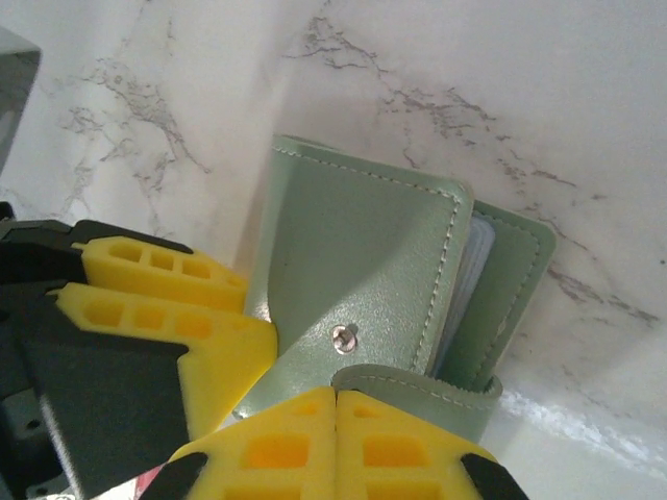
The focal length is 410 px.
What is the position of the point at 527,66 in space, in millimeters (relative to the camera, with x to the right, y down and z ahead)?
(47, -46, 99)

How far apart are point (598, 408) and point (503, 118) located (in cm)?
7.7

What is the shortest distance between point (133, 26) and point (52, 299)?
0.13 meters

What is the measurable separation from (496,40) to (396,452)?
0.321 ft

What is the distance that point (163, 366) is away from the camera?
0.337 ft

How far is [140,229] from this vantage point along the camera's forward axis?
0.642 feet

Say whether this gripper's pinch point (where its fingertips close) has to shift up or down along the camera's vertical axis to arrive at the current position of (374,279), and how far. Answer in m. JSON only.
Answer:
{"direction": "up", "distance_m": 0.029}

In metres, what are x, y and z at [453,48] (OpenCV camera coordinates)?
(0.032, -0.054, 0.107)

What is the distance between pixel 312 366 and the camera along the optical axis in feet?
0.41

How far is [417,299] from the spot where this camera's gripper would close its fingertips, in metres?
0.03

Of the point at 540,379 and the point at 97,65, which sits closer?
the point at 540,379

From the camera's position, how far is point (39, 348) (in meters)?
0.09

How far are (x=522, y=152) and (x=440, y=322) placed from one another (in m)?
0.05

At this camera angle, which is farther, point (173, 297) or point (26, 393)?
point (173, 297)

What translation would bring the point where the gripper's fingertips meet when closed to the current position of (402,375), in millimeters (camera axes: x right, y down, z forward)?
(16, -7, 5)

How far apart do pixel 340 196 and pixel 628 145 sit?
0.07 meters

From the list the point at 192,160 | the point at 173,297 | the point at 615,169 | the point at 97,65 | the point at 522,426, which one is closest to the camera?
the point at 615,169

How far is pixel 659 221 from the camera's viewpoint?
0.09 m

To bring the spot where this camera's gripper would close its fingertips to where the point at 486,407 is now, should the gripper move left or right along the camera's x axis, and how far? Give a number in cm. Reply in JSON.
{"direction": "right", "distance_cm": 3.7}

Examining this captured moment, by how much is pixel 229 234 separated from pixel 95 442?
0.273 ft

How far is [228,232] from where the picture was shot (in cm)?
16.3

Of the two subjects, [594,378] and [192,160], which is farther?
[192,160]

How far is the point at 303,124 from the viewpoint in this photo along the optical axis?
0.14 meters

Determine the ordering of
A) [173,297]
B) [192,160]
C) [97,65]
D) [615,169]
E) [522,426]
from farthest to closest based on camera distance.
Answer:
[97,65] → [192,160] → [173,297] → [522,426] → [615,169]

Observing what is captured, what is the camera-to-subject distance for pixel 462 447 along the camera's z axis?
65 mm

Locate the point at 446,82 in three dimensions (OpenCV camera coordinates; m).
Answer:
(0.031, -0.046, 0.110)

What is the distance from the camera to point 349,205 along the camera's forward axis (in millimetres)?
107
